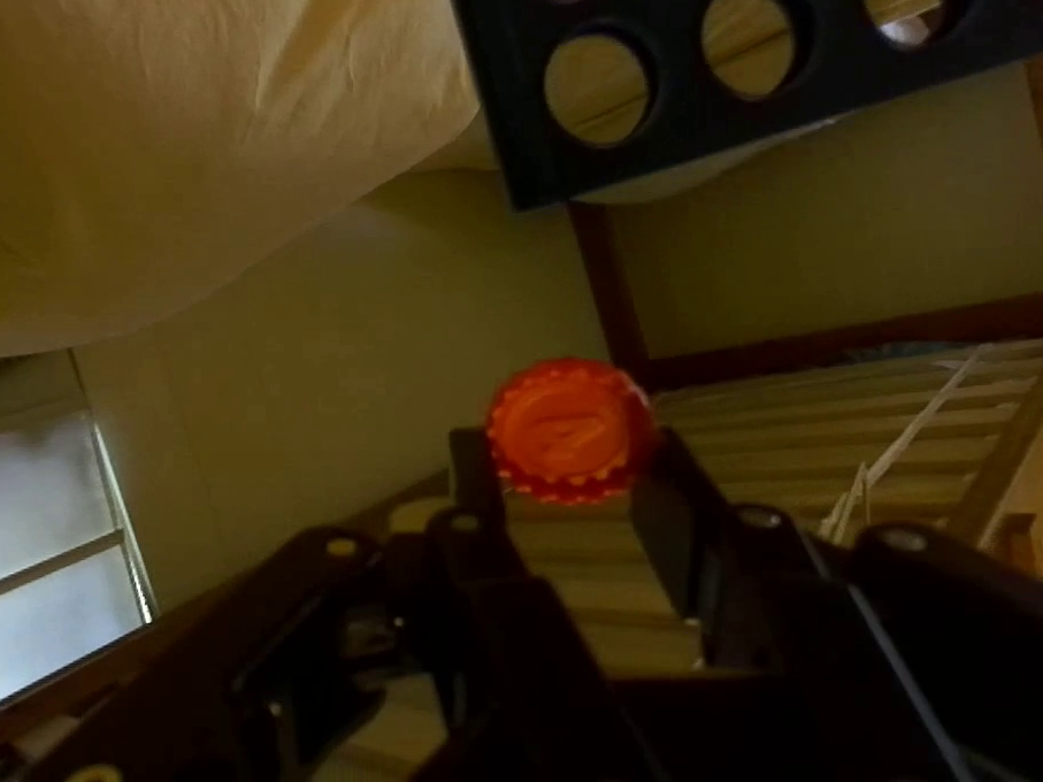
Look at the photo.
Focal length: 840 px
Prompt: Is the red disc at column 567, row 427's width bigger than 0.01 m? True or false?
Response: true

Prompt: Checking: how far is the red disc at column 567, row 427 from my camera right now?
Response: Somewhere near 14.7 cm.

